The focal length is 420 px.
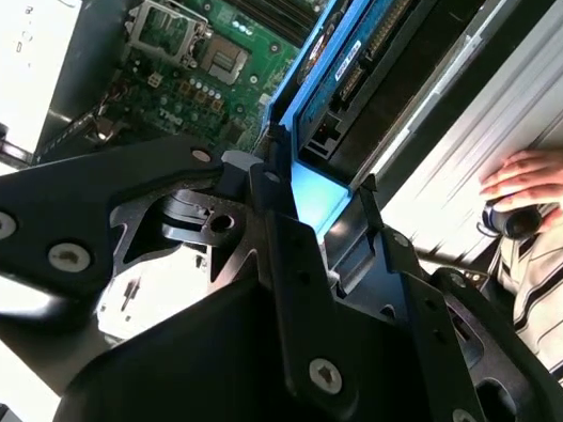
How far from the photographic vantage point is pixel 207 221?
0.108m

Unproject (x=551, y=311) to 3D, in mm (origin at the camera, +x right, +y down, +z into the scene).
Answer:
(425, 158, 654)

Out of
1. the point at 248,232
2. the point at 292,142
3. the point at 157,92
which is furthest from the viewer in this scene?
the point at 157,92

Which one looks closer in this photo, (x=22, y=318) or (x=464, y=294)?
(x=22, y=318)

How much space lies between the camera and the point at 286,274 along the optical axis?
8.1 centimetres

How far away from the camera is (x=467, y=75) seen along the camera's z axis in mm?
278

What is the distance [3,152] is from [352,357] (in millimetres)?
352

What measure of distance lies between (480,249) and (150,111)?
0.458 meters

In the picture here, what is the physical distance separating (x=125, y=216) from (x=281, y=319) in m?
0.040

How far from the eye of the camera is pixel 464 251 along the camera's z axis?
57.4cm

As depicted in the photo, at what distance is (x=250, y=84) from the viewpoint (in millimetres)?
440

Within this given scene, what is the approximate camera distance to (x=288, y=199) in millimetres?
108

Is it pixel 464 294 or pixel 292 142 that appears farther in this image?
pixel 292 142

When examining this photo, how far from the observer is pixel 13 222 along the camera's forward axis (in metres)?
0.068

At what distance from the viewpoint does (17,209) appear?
0.070 metres

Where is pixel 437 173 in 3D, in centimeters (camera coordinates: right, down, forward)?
(19.0, -4.6, 50.9)

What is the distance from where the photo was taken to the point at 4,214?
0.068m

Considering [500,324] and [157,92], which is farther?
[157,92]

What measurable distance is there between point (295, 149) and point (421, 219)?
43.3cm

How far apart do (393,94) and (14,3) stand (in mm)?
270

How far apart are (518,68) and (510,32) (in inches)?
8.34

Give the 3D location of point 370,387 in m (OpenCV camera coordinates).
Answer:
(0.015, 0.030, 0.073)

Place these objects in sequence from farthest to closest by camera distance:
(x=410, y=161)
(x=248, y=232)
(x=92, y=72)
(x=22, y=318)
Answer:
(x=92, y=72), (x=410, y=161), (x=248, y=232), (x=22, y=318)
